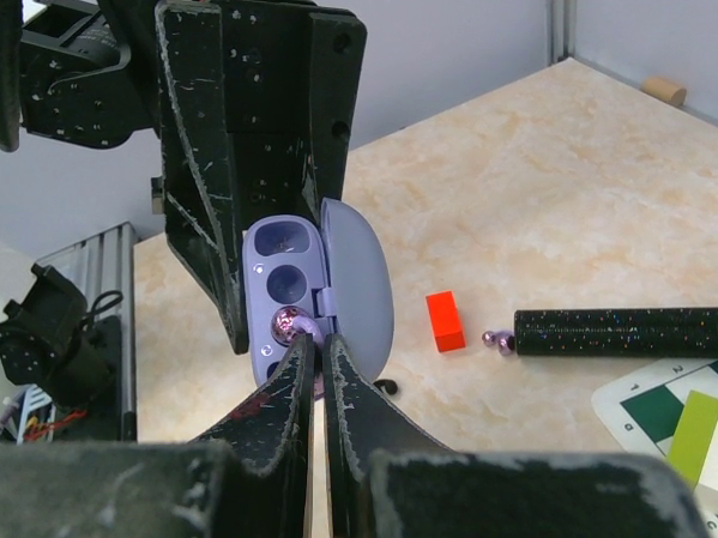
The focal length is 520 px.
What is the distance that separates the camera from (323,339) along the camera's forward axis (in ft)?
0.51

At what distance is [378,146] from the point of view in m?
0.75

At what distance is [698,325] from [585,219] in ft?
0.60

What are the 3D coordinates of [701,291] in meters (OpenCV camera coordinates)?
(0.293, 0.020, 0.453)

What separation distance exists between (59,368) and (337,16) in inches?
17.46

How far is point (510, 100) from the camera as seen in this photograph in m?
0.75

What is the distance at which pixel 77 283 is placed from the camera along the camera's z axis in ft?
2.27

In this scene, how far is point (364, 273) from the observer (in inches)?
6.08

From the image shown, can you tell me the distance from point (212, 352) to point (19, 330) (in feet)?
0.59

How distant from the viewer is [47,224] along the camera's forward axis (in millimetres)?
732

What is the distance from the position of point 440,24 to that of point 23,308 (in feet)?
2.13

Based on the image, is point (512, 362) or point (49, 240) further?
point (49, 240)

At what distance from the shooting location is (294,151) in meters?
0.22

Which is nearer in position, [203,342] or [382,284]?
[382,284]

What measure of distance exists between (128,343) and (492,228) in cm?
42.9

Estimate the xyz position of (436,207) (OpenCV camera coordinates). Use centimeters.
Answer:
(9.1, -7.2, 61.9)

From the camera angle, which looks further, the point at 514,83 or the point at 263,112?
the point at 514,83

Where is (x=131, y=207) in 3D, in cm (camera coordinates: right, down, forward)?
(-34.2, -9.2, 76.2)

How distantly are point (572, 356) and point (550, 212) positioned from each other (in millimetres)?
193

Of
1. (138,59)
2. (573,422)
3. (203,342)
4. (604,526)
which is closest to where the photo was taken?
(604,526)

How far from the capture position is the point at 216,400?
49.8cm

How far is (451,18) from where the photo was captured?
2.491 feet

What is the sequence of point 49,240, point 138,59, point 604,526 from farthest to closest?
point 49,240 > point 138,59 > point 604,526
